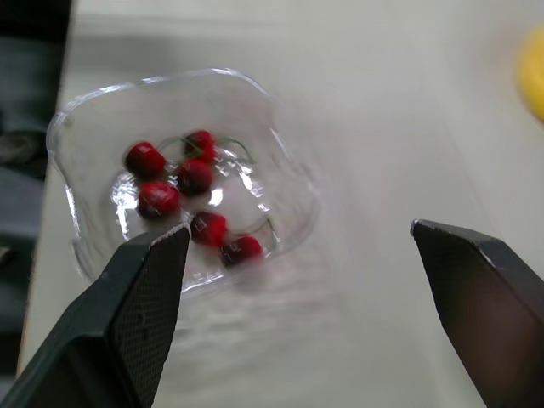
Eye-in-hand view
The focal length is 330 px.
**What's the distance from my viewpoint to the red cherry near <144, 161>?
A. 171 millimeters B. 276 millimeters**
B.

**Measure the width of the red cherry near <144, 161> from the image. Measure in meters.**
0.031 meters.

